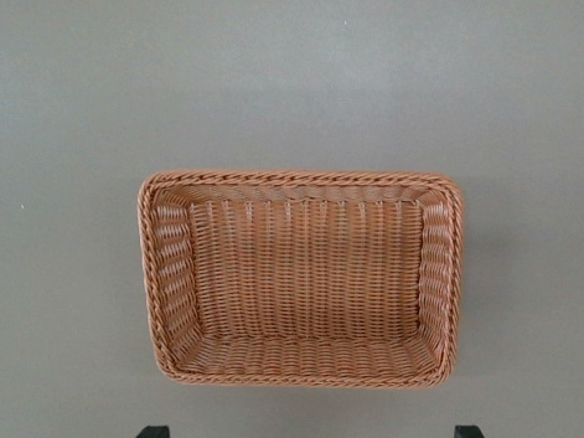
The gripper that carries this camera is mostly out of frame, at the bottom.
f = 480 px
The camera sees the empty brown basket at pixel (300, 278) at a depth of 57.7 centimetres.
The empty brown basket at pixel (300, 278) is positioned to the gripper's left.
